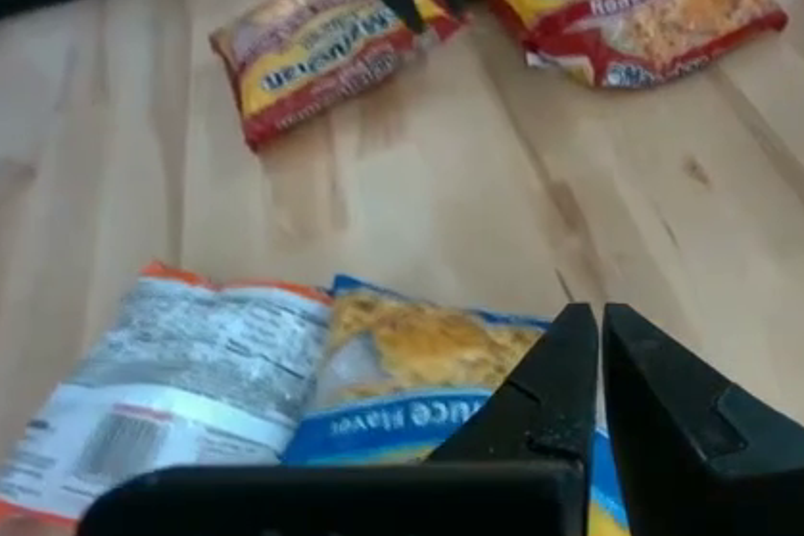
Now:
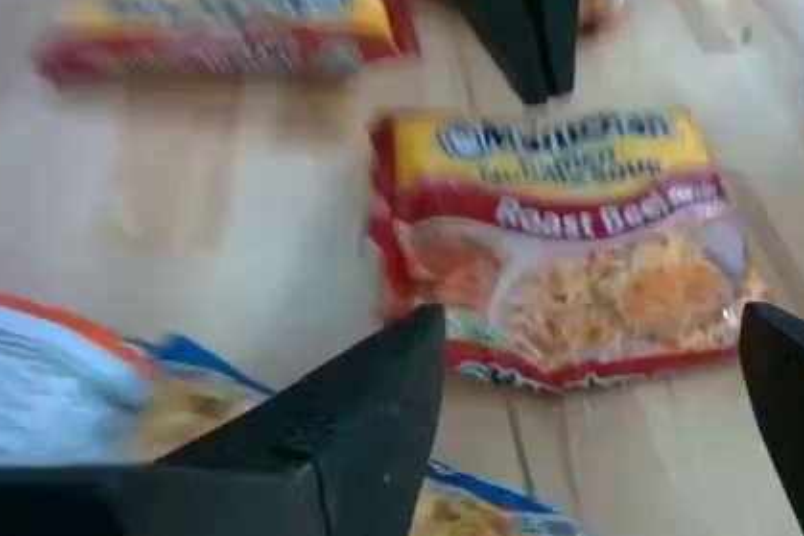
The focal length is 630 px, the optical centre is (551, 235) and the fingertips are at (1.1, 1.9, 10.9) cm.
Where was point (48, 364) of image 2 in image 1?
[274, 309]
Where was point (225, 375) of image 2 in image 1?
[369, 289]
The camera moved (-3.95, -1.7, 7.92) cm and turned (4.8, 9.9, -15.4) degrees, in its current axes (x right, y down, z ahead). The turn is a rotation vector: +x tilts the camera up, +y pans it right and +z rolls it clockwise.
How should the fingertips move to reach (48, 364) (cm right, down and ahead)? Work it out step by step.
Match in image 1: (274, 309)
Lens distortion: small
Without the rotation = (274, 309) rotated by (-4.8, -9.9, 15.4) degrees = (111, 272)
Shift in y = 272 - 364 = -92 px
Pixels from centre = 272 - 235 = 37 px
Depth = (focal length × move down - pixels from centre × move ahead) / shift = (630 × (-1.7) - 37 × 7.92) / (-92) = (-1071 - 293.04) / (-92) = -1364.04 / (-92) = 14.8 cm
Right of the camera ≈ -12.0 cm
Down from the camera ≈ 3.1 cm
From the fingertips = (right, down, depth) - fingertips = (-12.0, 3.1, 14.8) - (1.1, 1.9, 10.9) = (-13.1, 1.2, 3.9) cm
Would closing now pinch that exact spot? no
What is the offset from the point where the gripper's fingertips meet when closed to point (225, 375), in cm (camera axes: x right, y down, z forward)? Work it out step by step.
Match in image 1: (369, 289)
Lens distortion: small
Without the rotation = (369, 289) rotated by (-4.8, -9.9, 15.4) degrees = (227, 278)
Shift in y = 278 - 375 = -97 px
Pixels from centre = 278 - 235 = 43 px
Depth = (focal length × move down - pixels from centre × move ahead) / shift = (630 × (-1.7) - 43 × 7.92) / (-97) = (-1071 - 340.56) / (-97) = -1411.56 / (-97) = 14.6 cm
Right of the camera = (x - centre x) × depth / focal length = (225 - 551) × 14.6 / 630 = -7.6 cm
Down from the camera = (y - centre y) × depth / focal length = (375 - 235) × 14.6 / 630 = 3.2 cm
From the fingertips = (right, down, depth) - fingertips = (-7.6, 3.2, 14.6) - (1.1, 1.9, 10.9) = (-8.7, 1.3, 3.7) cm
Would closing now pinch that exact spot? no
